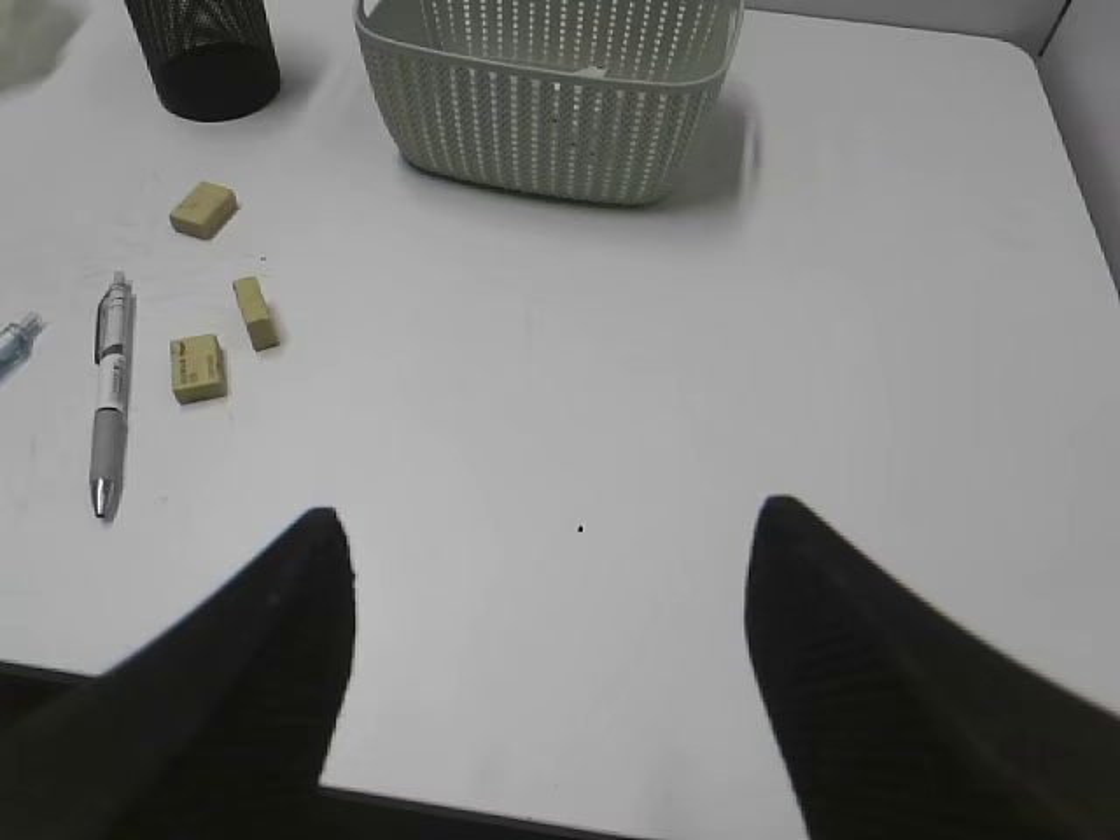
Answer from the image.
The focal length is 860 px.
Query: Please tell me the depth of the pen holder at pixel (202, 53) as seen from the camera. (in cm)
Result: 51.2 centimetres
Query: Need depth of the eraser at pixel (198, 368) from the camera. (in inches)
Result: 16.0 inches
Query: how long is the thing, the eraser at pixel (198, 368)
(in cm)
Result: 3.2 centimetres
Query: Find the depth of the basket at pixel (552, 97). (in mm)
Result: 442 millimetres
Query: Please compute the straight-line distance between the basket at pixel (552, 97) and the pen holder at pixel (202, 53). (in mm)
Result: 225 millimetres
